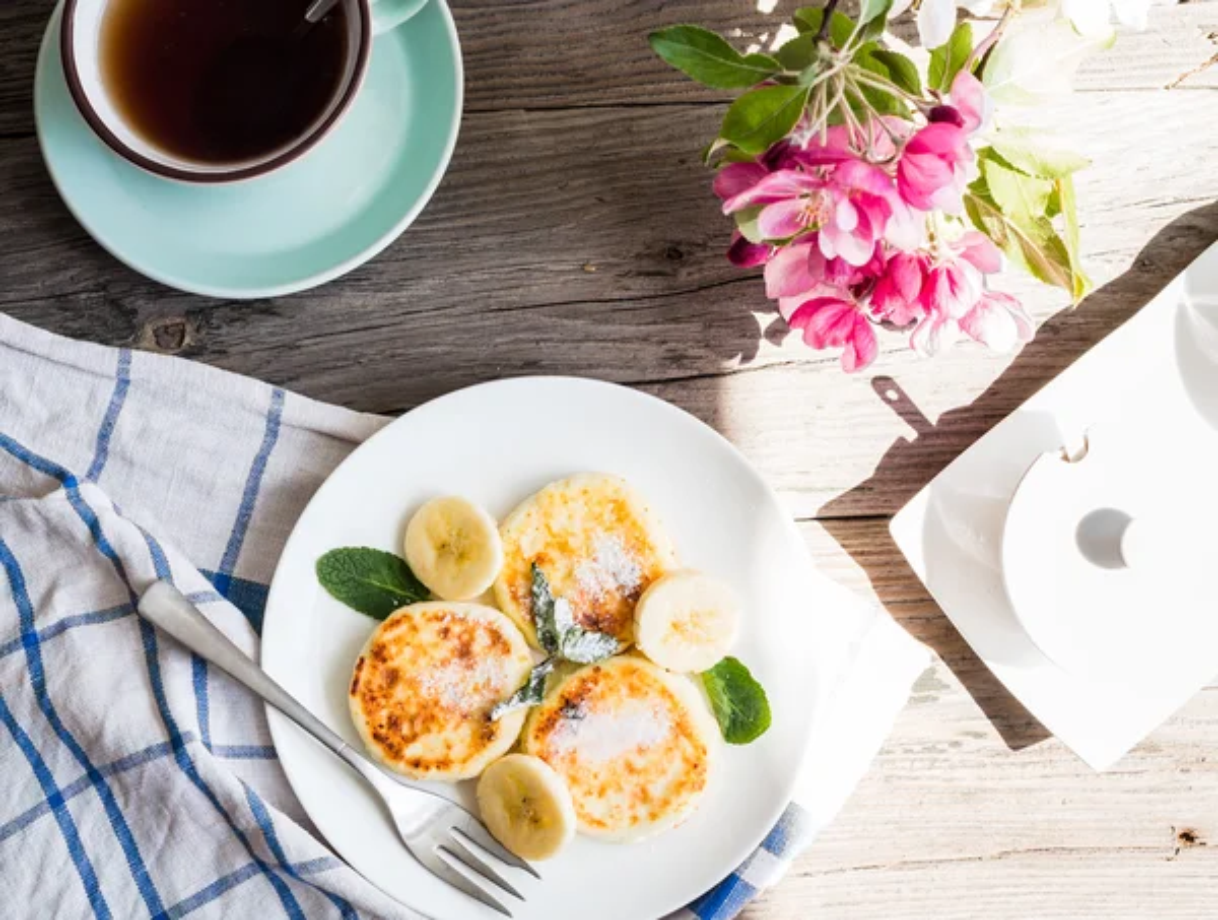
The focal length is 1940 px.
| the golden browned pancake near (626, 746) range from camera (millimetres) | 699 |
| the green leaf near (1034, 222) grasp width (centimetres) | 2.9 |
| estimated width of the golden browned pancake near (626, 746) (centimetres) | 6.6 |
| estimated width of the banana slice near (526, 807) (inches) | 1.2 |
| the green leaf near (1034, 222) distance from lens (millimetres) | 639 |
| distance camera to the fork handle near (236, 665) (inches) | 27.4 |
